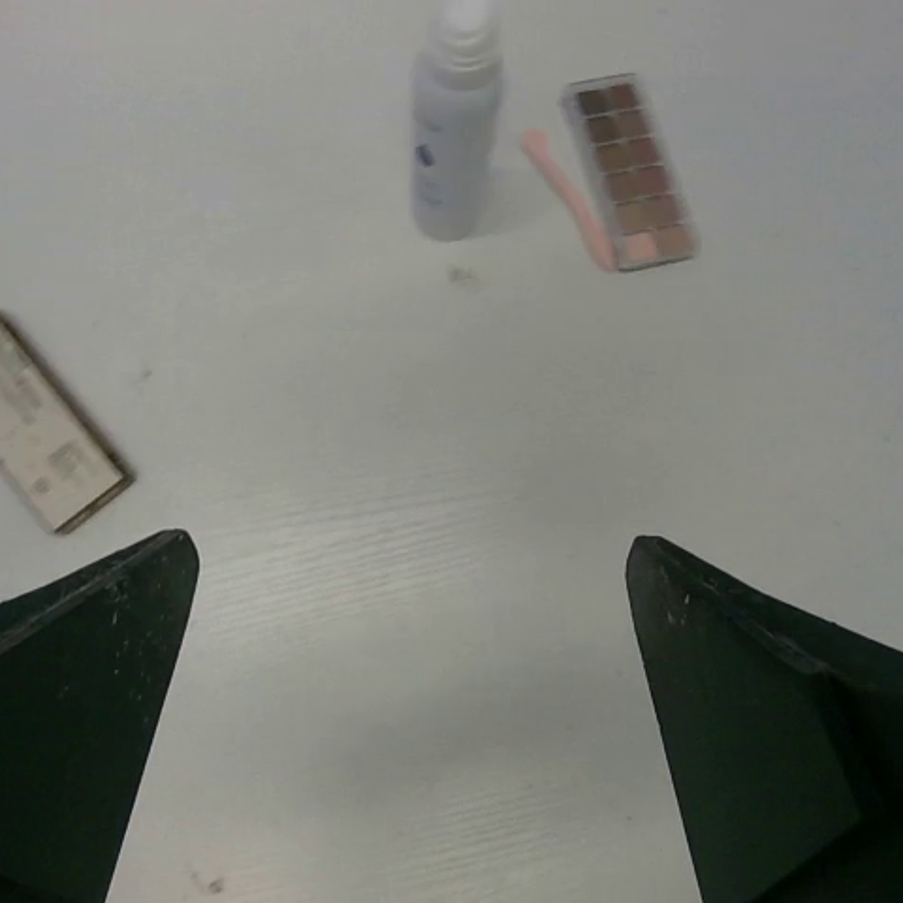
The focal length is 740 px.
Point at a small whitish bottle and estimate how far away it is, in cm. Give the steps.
Pixel: (456, 132)
Edges: (412, 120), (494, 121)
Apparent size = √((494 - 412)² + (121 - 120)²) = 82 px
Physical size ≈ 4.0 cm
Depth = focal length · physical size / apparent size = 740 · 4.0 / 82 = 36.1 cm
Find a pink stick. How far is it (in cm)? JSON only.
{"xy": [563, 189], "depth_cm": 45.5}
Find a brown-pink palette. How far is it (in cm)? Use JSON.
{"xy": [631, 145], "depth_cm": 46.2}
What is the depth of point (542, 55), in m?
0.479
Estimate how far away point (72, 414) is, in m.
0.401
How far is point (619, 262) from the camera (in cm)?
44.5
